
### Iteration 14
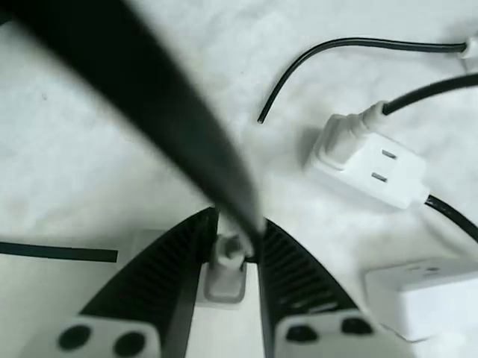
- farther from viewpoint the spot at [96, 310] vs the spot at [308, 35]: the spot at [308, 35]

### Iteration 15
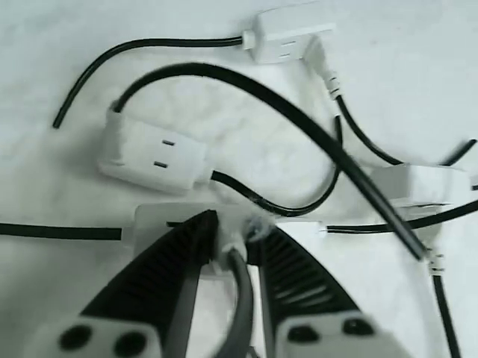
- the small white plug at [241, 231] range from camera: 12.4 centimeters
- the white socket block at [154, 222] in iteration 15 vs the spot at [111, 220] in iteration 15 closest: the white socket block at [154, 222] in iteration 15
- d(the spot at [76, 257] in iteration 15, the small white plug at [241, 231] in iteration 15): 9.1 centimeters
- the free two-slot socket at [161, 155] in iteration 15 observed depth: 16.7 centimeters
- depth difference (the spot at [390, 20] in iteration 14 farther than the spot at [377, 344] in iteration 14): 13.5 centimeters
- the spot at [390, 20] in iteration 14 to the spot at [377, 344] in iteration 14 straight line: 20.1 centimeters
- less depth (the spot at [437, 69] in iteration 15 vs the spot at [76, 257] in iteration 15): the spot at [76, 257] in iteration 15
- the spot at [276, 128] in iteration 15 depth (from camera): 20.4 centimeters
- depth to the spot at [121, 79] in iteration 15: 19.3 centimeters
